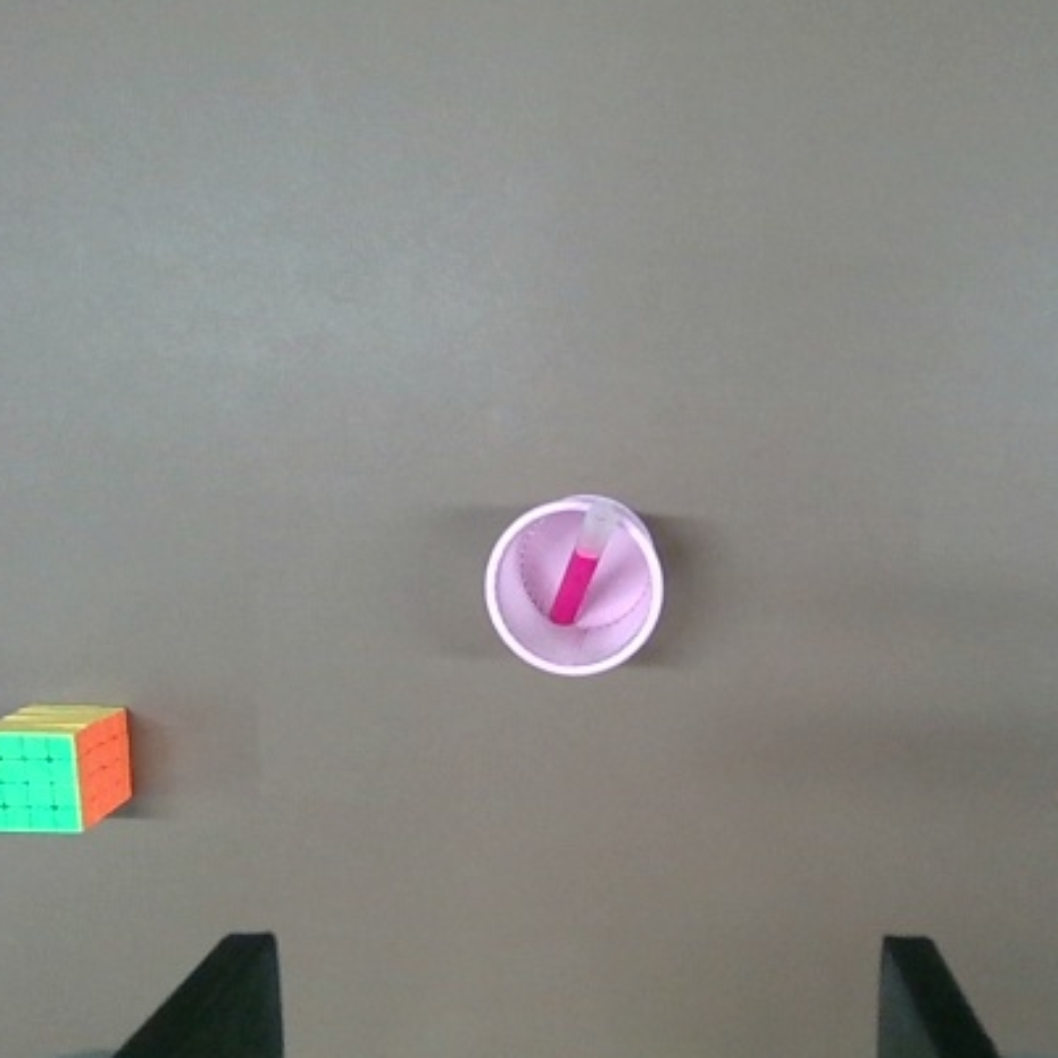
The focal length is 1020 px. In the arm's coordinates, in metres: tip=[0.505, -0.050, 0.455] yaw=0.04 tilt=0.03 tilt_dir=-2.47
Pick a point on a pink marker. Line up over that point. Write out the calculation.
Pink marker: pixel (601, 517)
Going straight down, the gripper lands at: (650, 634)
Error right in the image ≈ -0.020 m
Error up in the image ≈ 0.074 m
Image right, in the arm's axes = (cos(yaw), sin(yaw)) = (cos(0.04), sin(0.04)) = (0.999, 0.040)
Image up, in the arm's axes = (-sin(yaw), cos(yaw)) = (-0.040, 0.999)
Move = error right × image right + error up × image up = -0.020 × (0.999, 0.040) + 0.074 × (-0.040, 0.999) = (-0.023, 0.073) m
Target = tip + move = (0.505, -0.050) + (-0.023, 0.073) = (0.482, 0.023) m
Distance to move = √((-0.023)² + 0.073²) = 0.077 m
Lined up before the move (within 0.02 m)? 0.077 ≥ 0.02, so no
